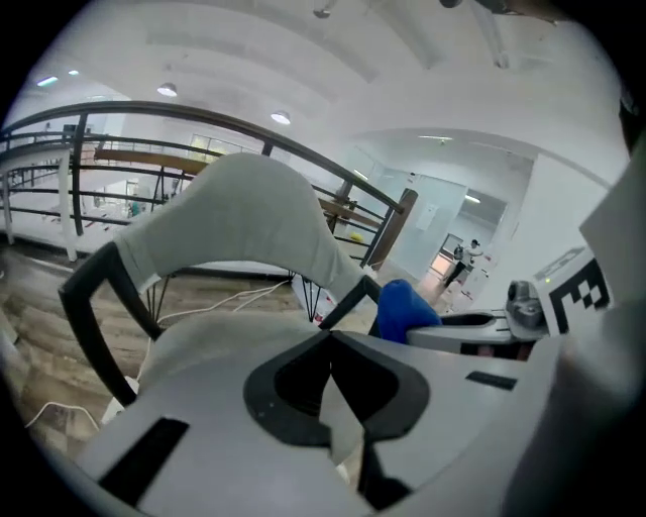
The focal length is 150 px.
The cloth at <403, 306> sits 5.6 inches from the camera.
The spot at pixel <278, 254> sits 16.2 inches from the camera.
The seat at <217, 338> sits 10.0 inches from the camera.
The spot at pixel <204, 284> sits 32.9 inches from the camera.
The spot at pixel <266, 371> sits 2.2 inches from the camera.
